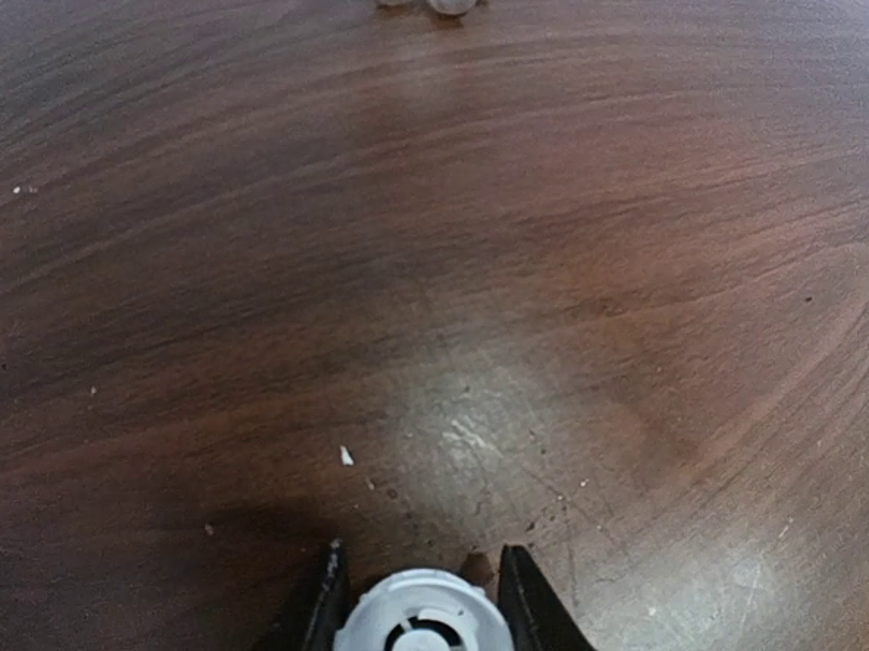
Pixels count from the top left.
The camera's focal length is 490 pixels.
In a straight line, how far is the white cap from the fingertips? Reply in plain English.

0.5 inches in a straight line.

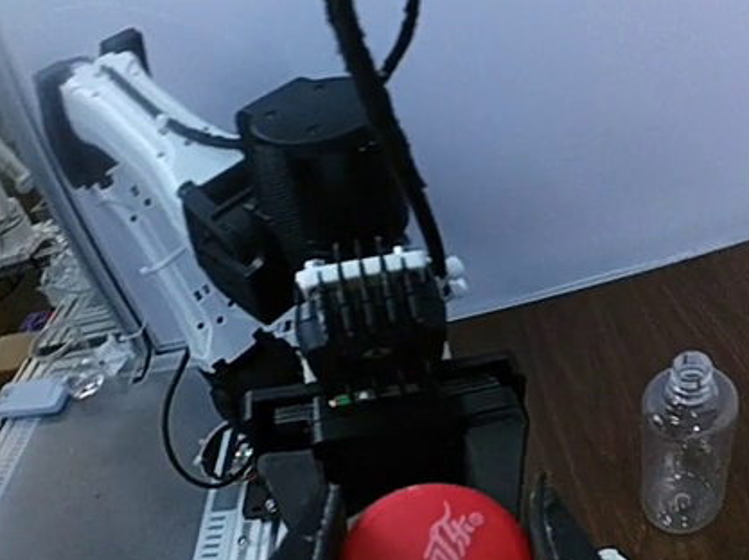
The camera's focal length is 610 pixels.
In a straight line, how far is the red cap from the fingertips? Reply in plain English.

0.6 inches in a straight line.

